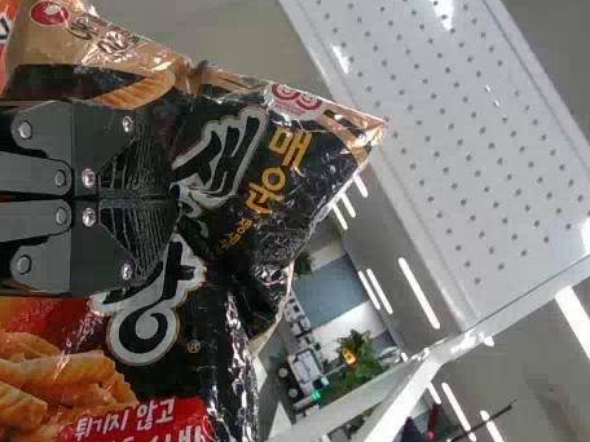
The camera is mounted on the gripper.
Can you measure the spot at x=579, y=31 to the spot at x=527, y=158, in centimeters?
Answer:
About 205.2 cm, straight-line.
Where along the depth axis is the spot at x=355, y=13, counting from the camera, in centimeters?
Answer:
About 45.5 cm.
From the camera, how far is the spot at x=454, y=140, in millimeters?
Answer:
That's 437 mm.
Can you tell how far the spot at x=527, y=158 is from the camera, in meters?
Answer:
0.435 m from the camera.
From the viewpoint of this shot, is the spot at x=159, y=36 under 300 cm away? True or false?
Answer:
True
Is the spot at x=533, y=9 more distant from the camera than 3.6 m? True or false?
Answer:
False
